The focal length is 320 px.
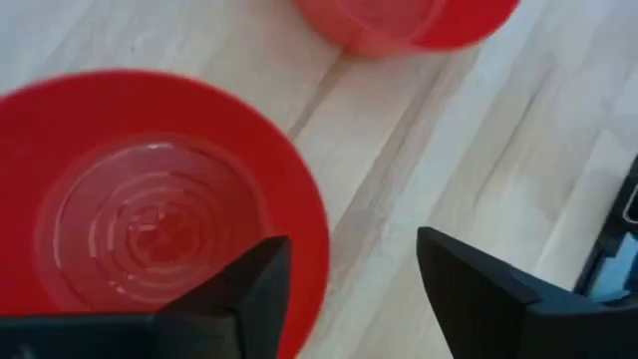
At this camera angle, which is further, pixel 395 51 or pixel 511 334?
pixel 395 51

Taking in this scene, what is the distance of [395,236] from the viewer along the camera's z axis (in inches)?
7.03

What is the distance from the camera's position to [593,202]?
0.23m

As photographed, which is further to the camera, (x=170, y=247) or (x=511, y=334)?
(x=170, y=247)

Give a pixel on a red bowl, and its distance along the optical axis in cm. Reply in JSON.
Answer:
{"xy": [150, 208], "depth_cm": 13.7}

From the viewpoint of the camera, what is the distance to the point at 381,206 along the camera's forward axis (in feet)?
0.57

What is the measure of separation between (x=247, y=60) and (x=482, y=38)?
4.03 inches

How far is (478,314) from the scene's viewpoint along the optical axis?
0.233 feet

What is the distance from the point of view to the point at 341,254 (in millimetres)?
169

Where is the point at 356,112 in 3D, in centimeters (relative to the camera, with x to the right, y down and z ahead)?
(1.8, -3.7, 16.7)

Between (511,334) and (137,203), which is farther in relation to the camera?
(137,203)

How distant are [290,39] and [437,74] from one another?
0.09 meters

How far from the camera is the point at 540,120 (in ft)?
0.69

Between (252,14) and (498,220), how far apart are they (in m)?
0.18

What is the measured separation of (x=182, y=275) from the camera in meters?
0.14

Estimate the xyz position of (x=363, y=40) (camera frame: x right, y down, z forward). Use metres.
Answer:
(0.019, -0.064, 0.145)

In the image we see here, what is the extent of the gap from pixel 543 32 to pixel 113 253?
27.3 centimetres

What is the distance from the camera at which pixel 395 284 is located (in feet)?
0.59
